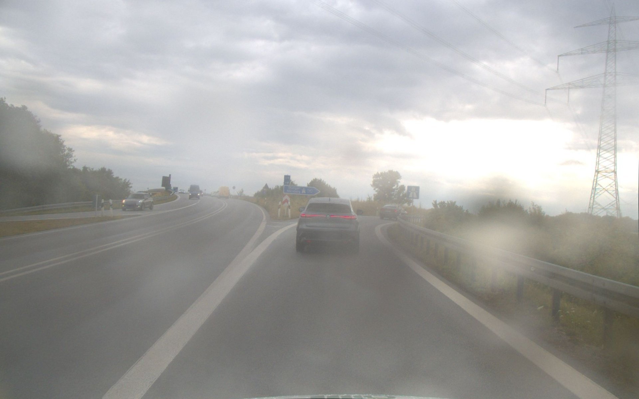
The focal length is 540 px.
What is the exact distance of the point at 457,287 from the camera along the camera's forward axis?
31.5 feet

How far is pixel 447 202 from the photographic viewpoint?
117 feet

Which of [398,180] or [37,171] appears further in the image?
[37,171]

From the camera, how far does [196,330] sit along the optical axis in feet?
19.9

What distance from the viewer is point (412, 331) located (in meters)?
6.23

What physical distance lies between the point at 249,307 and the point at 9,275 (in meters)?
5.27

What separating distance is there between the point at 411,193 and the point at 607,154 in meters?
29.8

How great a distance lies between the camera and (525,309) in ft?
26.5

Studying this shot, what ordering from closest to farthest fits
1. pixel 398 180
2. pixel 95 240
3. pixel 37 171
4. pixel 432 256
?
pixel 432 256
pixel 95 240
pixel 398 180
pixel 37 171

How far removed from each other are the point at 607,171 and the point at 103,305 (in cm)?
675

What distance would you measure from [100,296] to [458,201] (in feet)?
100

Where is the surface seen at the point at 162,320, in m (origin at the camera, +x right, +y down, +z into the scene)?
(-1.93, 1.41, 6.40)

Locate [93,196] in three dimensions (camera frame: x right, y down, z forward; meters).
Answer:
(-12.92, 0.01, 30.02)

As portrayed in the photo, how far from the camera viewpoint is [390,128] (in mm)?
36057

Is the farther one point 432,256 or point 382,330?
point 432,256

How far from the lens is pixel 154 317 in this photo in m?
6.58

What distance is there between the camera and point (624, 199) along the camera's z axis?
6430 millimetres

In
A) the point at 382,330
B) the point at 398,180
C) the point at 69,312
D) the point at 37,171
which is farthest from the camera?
the point at 37,171

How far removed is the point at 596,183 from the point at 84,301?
692 centimetres

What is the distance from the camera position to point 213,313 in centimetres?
689

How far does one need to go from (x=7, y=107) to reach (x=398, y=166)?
4154 cm

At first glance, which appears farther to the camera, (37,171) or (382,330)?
(37,171)

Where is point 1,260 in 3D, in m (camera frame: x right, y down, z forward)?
(-7.17, 1.36, 11.91)
